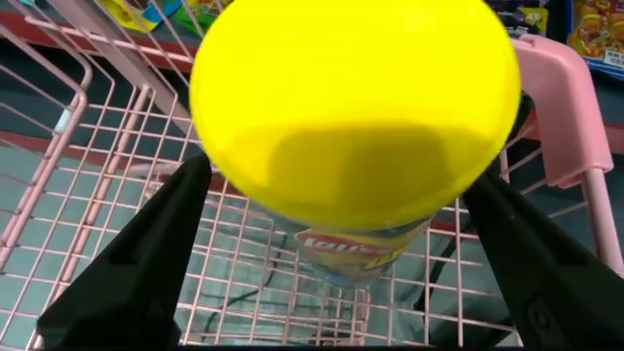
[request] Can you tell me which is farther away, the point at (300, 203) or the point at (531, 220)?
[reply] The point at (531, 220).
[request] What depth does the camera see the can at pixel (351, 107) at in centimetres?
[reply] 6.6 cm.
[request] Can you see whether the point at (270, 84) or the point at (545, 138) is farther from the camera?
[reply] The point at (545, 138).
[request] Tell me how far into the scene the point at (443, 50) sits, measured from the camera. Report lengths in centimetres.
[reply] 6.8 cm.
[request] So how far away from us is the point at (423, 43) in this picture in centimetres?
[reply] 6.9 cm.
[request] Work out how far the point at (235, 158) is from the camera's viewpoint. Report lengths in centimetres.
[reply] 6.5 cm.
